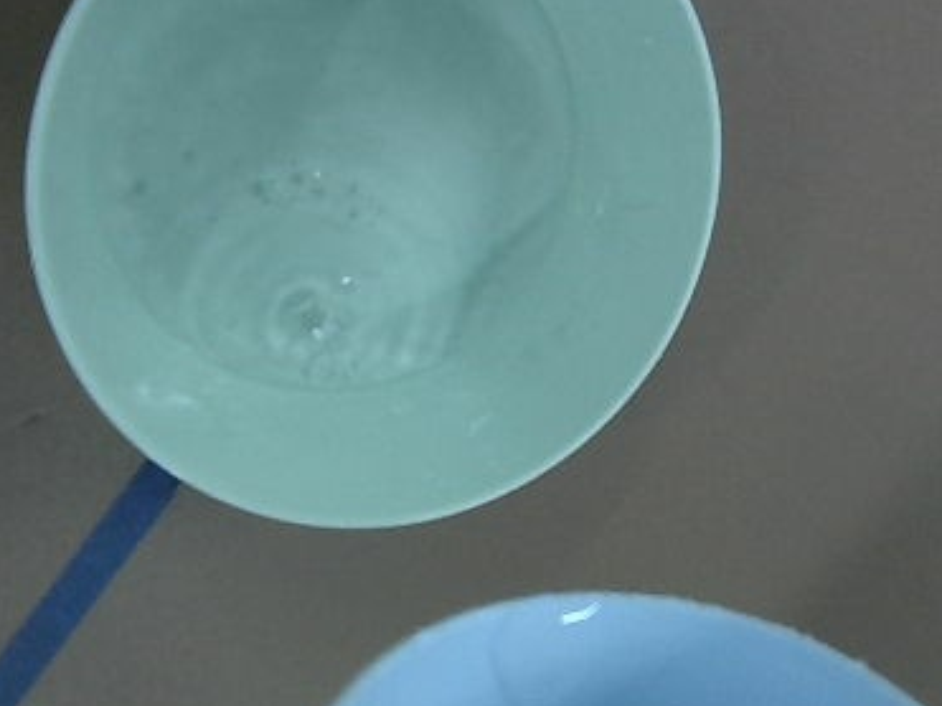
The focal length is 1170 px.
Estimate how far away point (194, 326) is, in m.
0.23
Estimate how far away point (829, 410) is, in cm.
30.8
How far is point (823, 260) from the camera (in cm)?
29.0
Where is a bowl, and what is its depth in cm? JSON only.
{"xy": [377, 128], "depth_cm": 23.3}
